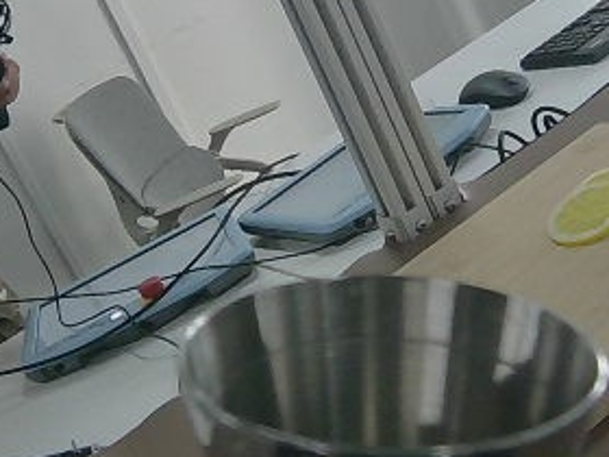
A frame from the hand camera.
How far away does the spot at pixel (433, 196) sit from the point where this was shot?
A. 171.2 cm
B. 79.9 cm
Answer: B.
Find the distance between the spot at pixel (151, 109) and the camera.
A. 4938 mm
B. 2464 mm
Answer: B.
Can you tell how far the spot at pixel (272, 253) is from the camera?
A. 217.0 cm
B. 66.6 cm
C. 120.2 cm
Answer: C.
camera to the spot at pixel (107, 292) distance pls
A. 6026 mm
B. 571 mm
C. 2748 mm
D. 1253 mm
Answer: D.
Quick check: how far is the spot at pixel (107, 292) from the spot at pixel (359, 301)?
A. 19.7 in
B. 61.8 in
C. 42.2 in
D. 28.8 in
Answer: C.
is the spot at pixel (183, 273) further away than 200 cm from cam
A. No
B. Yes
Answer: A.
